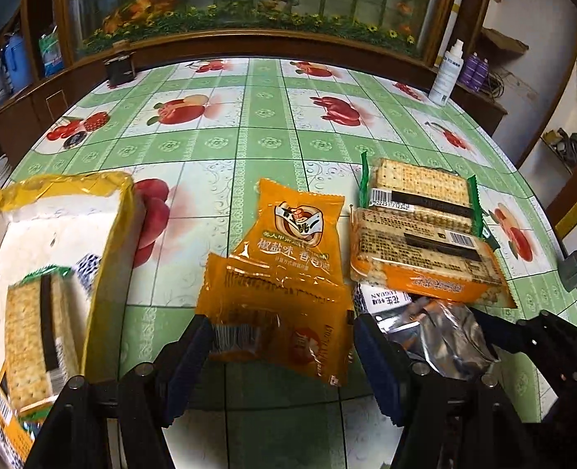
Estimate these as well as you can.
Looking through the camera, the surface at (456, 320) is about 12.3 cm away.
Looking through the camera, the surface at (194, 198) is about 18.5 cm away.
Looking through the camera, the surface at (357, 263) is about 13.4 cm away.
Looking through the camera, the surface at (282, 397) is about 11.2 cm away.
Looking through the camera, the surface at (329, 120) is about 28.7 cm away.
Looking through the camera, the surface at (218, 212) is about 17.9 cm away.
